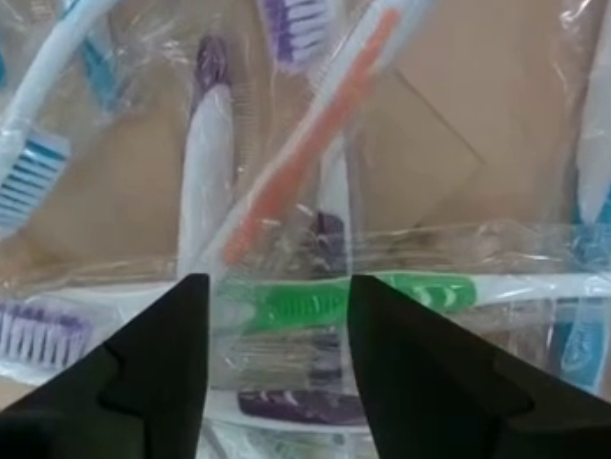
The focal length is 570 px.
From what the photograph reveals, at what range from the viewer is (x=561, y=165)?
136mm

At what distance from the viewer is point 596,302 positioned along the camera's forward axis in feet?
0.46

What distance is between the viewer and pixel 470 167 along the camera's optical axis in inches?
5.36

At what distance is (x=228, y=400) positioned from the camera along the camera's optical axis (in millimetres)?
137

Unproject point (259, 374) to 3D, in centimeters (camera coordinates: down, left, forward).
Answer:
(3.5, 1.1, 13.9)

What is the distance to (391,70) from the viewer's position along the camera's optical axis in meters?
0.13

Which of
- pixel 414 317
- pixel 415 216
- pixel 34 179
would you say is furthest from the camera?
pixel 415 216

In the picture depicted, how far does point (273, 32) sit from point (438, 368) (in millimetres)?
78

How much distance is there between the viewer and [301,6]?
0.12 metres

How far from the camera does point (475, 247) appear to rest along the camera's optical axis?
0.14 metres

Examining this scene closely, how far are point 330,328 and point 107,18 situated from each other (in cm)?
8.7

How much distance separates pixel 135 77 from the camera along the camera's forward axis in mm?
128

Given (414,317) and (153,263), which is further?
(153,263)

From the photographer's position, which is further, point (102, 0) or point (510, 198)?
point (510, 198)

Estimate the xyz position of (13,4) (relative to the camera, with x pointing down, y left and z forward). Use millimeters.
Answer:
(-49, 64, 115)

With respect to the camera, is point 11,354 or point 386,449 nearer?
point 386,449

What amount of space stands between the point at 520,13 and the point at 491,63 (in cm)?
1.2

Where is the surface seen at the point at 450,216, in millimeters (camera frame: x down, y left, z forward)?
(-3, -34, 140)

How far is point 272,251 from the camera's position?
5.28 inches

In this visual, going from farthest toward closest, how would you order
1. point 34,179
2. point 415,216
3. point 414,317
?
point 415,216, point 34,179, point 414,317

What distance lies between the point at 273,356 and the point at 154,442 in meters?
0.08

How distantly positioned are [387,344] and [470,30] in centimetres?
7.5

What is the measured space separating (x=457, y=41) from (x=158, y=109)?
6.9cm
